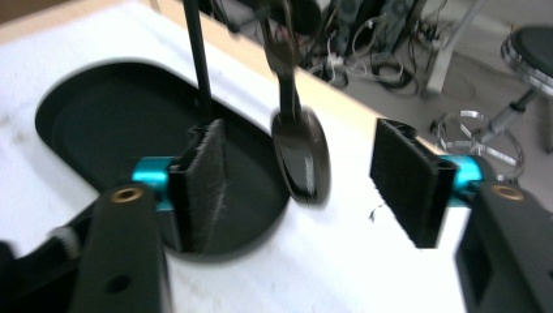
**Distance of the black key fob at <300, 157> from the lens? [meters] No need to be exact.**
Looking through the camera, the black key fob at <300, 157> is about 0.20 metres away.

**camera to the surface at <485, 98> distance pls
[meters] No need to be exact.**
Looking through the camera, the surface at <485, 98> is about 1.43 metres away.

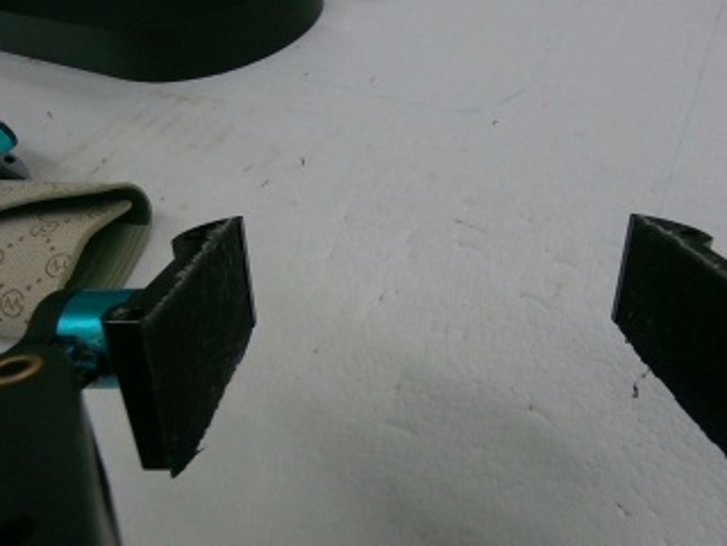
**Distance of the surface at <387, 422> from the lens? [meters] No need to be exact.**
Looking through the camera, the surface at <387, 422> is about 0.14 metres away.

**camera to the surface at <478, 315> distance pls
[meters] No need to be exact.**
Looking through the camera, the surface at <478, 315> is about 0.15 metres away.

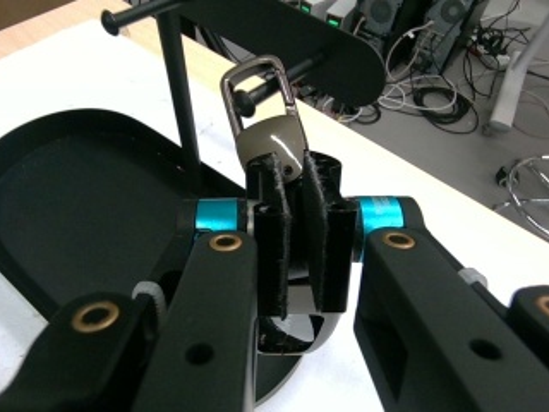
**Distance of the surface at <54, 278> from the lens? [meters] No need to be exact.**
Looking through the camera, the surface at <54, 278> is about 0.26 metres away.

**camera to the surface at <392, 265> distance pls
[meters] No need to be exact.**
Looking through the camera, the surface at <392, 265> is about 0.07 metres away.

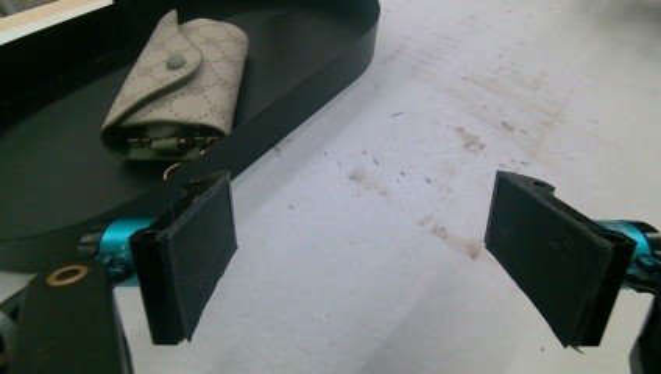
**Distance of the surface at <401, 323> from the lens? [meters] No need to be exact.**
Looking through the camera, the surface at <401, 323> is about 0.14 metres away.

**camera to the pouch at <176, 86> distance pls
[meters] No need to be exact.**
Looking through the camera, the pouch at <176, 86> is about 0.18 metres away.

